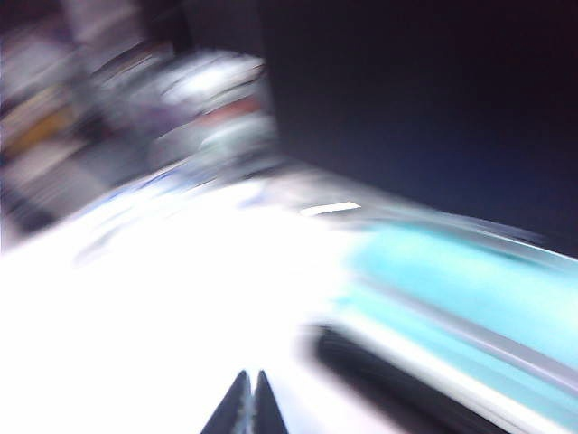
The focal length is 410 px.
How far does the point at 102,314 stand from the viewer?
1.784 ft

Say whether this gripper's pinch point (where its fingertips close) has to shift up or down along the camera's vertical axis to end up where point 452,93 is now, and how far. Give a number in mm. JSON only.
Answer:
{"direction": "up", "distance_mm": 128}

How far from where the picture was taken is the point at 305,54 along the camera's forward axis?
1.232 feet

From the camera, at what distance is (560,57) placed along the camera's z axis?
0.828 ft

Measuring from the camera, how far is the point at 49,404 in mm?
439

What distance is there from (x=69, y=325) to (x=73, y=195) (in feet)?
1.166

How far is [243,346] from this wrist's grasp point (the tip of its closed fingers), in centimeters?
40.8

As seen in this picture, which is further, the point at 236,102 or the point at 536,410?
the point at 236,102

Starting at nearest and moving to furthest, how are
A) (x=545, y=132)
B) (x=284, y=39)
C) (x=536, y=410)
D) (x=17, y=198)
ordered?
1. (x=545, y=132)
2. (x=536, y=410)
3. (x=284, y=39)
4. (x=17, y=198)

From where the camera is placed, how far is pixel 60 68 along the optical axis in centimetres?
102.3

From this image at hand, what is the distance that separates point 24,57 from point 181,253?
759 millimetres

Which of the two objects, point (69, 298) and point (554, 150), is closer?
point (554, 150)

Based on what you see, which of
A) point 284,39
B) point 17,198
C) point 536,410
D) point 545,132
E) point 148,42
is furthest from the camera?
point 148,42

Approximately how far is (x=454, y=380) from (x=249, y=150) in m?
0.581

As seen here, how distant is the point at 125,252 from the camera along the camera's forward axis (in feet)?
2.127

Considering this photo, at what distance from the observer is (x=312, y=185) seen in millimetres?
730

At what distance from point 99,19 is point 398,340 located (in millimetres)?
1024

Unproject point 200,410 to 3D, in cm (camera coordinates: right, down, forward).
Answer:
(-9.6, 19.9, 42.2)

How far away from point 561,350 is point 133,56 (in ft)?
3.470

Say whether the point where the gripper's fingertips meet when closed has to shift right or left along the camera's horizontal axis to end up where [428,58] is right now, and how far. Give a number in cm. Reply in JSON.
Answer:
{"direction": "right", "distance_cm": 10.8}

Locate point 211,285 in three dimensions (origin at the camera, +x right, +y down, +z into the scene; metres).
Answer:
(-0.115, 0.097, 0.572)

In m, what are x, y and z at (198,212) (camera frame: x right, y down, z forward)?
(-0.170, -0.006, 0.729)

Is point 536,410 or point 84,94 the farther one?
point 84,94

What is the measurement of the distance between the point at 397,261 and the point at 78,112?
949mm

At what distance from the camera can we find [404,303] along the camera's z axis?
386mm

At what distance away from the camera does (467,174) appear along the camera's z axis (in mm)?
330

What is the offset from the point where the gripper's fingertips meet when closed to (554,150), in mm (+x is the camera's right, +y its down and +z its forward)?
(185, -81, 184)
